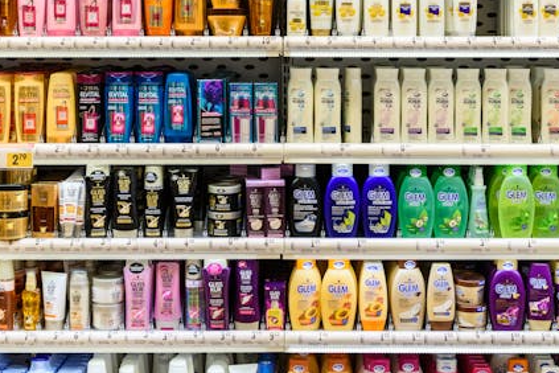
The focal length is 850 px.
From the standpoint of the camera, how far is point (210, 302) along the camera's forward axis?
11.1ft

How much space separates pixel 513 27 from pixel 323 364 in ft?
5.08

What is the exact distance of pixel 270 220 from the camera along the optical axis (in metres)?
3.34

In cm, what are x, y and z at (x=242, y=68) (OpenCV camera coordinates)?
(-16, -52, 373)

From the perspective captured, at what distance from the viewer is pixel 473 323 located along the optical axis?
11.1ft

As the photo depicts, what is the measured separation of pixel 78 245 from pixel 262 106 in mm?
887

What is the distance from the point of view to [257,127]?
10.9ft

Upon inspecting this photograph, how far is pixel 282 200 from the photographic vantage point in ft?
10.9

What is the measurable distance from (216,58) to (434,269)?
51.4 inches

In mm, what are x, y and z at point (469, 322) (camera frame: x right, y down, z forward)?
(751, 533, 3374)

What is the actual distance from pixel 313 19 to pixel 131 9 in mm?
710

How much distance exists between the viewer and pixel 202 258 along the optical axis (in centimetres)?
339

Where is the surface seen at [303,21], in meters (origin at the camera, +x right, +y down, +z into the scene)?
(0.09, -0.64, 3.26)

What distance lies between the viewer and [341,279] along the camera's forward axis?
3362 mm

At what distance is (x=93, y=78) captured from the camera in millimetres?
3325

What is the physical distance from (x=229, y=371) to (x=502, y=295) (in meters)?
1.12

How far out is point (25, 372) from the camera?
3.44 m

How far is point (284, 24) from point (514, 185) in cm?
114
